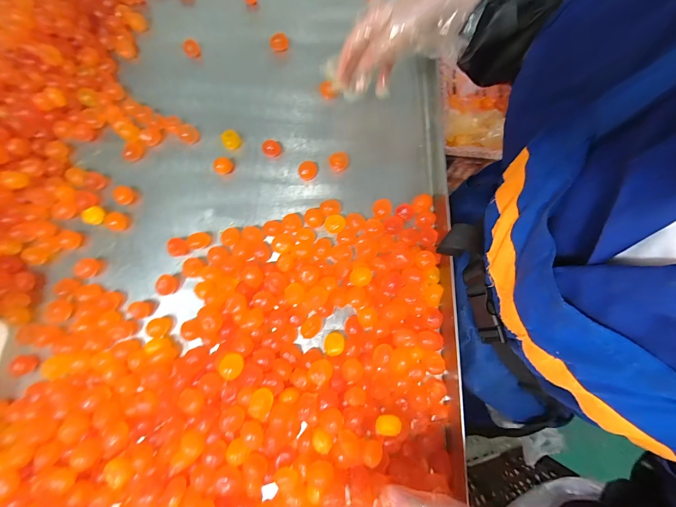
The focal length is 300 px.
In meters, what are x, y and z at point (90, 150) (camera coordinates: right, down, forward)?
(-0.359, -0.150, 0.433)

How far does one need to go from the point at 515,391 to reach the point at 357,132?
1.247ft

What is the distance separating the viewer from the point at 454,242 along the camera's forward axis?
28.2 cm

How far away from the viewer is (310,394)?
1.090 feet

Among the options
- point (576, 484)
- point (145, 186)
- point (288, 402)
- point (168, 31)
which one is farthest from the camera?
point (576, 484)

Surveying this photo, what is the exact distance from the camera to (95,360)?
13.93 inches

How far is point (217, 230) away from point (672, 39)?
43.4cm

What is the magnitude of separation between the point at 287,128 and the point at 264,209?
12.9 cm

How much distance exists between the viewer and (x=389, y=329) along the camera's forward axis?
0.355m

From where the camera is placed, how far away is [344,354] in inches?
13.69

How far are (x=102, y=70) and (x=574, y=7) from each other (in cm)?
60.0

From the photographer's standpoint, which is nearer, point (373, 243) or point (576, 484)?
point (373, 243)

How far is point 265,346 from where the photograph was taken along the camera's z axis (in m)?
0.343

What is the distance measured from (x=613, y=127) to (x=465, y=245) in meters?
0.129

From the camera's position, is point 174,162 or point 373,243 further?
point 174,162

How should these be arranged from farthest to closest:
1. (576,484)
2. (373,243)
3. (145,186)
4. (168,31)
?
1. (576,484)
2. (168,31)
3. (145,186)
4. (373,243)

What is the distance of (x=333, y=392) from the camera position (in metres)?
0.342

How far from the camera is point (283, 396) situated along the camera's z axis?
32.4 centimetres

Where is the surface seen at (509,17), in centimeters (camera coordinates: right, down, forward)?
(16.7, -22.9, 29.0)

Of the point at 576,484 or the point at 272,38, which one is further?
the point at 576,484

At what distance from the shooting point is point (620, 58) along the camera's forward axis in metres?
0.201

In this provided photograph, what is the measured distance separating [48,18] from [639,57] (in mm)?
688

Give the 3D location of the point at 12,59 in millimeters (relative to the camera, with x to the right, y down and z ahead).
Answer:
(-461, -274, 423)
